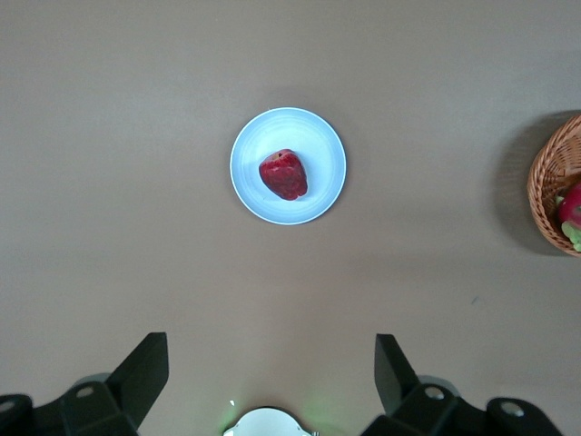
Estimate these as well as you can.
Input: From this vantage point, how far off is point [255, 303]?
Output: About 26.6 inches.
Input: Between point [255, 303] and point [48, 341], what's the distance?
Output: About 17.4 inches.
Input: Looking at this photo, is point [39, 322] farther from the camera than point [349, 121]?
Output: Yes.
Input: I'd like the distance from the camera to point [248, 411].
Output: About 28.3 inches.
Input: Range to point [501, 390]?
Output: About 26.7 inches.
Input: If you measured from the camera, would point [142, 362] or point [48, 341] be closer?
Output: Point [142, 362].
